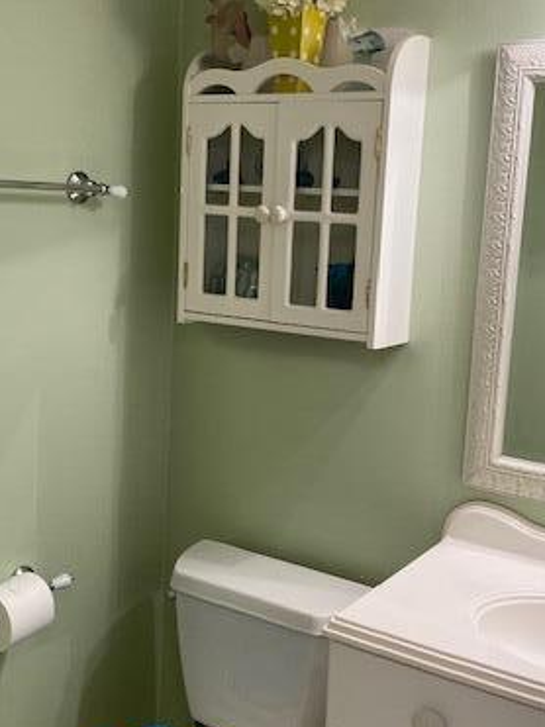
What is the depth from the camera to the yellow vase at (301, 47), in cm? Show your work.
Edge pixels: (307, 4), (306, 91)
Real size parallel to the image plane ≈ 17.9 cm
Size in the image = sqrt((307 - 306)^2 + (91 - 4)^2) = 87 px
Focal length ≈ 940 px
Depth = focal length * real size / size in the image = 940 * 17.9 / 87 = 193.4 cm
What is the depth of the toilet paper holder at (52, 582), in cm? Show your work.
Edge pixels: (12, 572), (73, 585)
Real size parallel to the image plane ≈ 13.6 cm
Size in the image = sqrt((73 - 12)^2 + (585 - 572)^2) = 62 px
Depth = focal length * real size / size in the image = 940 * 13.6 / 62 = 206.2 cm
